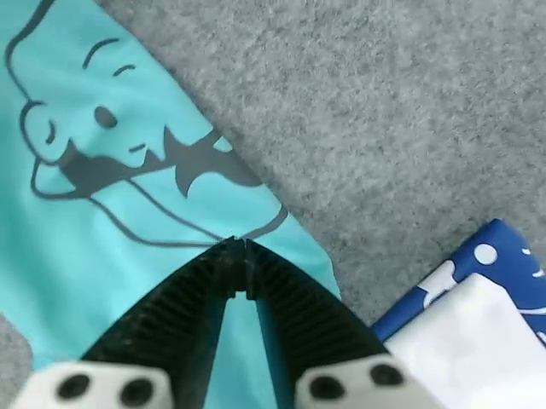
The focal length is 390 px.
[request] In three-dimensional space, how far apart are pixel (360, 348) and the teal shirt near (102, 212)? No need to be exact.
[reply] 146 mm
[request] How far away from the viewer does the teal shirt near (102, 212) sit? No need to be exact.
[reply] 189 mm
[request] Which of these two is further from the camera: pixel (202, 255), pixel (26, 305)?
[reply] pixel (26, 305)
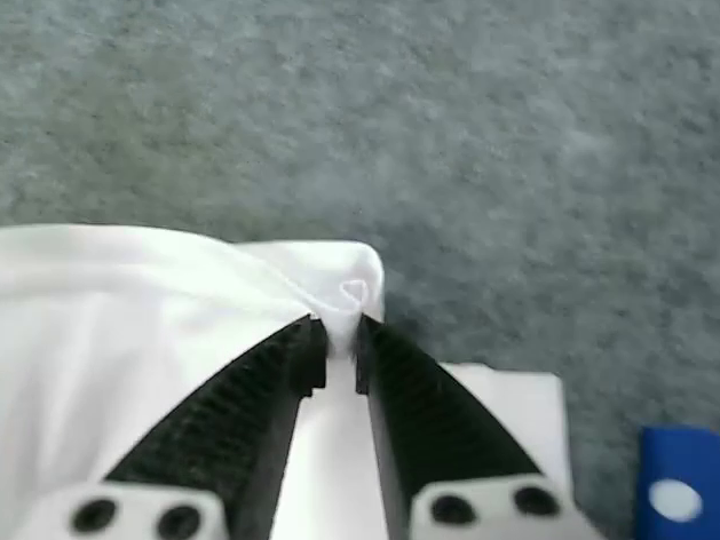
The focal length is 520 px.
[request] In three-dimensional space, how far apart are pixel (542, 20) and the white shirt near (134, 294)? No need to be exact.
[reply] 153 mm
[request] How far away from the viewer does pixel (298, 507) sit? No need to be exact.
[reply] 145 mm
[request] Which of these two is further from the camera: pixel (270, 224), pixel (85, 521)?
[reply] pixel (270, 224)
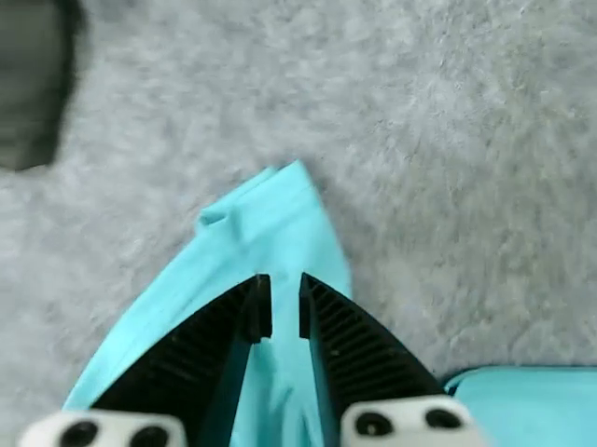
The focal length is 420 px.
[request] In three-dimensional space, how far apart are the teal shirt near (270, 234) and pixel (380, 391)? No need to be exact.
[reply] 109 mm
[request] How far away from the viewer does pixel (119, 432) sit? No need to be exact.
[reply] 72 mm
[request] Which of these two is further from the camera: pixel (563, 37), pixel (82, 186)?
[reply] pixel (82, 186)
